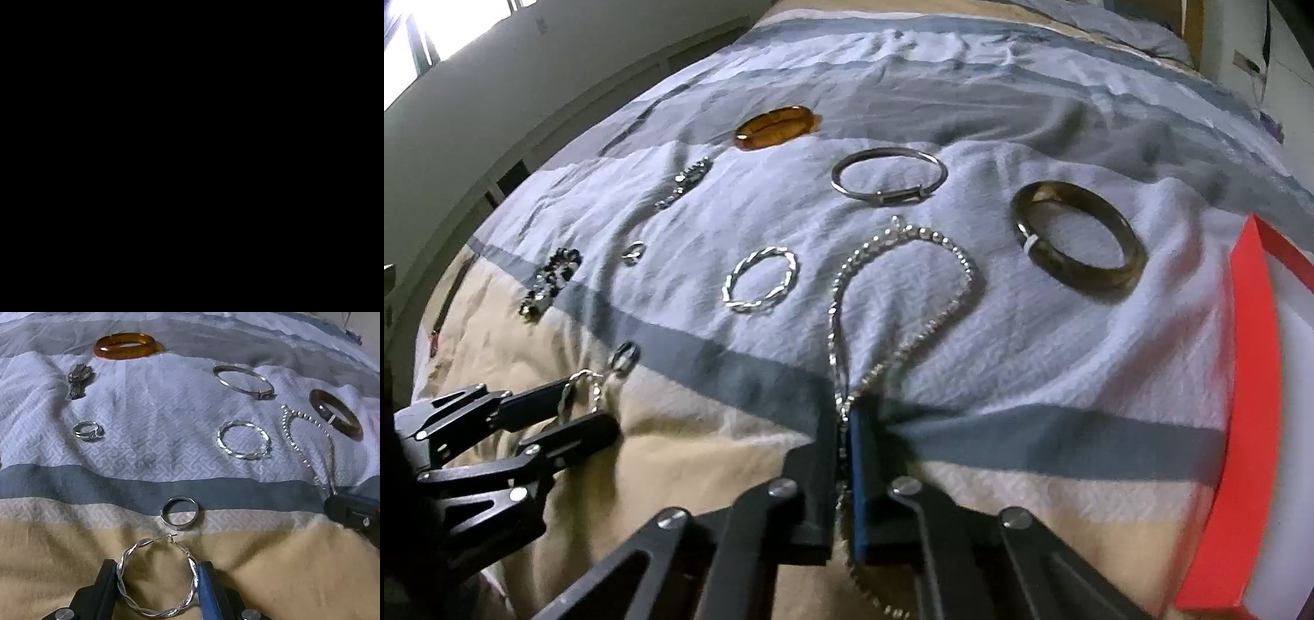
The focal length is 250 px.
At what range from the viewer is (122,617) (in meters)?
0.086

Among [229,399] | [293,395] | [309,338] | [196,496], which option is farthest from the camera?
[309,338]

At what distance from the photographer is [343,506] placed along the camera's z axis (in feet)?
0.467

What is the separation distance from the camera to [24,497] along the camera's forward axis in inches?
4.53

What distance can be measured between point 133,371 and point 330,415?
0.679ft

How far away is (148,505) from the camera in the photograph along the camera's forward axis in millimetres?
131

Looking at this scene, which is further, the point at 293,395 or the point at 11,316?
the point at 11,316

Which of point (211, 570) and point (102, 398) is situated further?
point (102, 398)

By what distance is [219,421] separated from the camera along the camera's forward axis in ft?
0.629

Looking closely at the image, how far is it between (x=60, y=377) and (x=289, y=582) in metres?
0.245

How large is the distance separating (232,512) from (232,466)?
35 mm

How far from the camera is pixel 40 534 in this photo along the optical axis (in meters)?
0.103

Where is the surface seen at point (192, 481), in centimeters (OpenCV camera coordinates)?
(0.1, 0.9, 14.8)

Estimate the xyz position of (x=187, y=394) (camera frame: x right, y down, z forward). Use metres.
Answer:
(-0.001, -0.062, 0.211)

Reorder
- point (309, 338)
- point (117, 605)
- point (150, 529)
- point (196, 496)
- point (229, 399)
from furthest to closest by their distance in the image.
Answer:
point (309, 338), point (229, 399), point (196, 496), point (150, 529), point (117, 605)

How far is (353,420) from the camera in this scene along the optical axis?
26.4 centimetres

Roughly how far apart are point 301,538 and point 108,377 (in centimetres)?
20.4

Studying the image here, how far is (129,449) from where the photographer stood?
0.516 feet

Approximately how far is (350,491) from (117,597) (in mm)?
178

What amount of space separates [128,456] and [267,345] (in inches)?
13.06

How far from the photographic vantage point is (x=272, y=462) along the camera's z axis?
0.171 meters

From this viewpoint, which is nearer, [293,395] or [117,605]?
[117,605]

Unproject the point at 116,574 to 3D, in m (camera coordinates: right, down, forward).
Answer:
(-0.031, 0.046, 0.096)
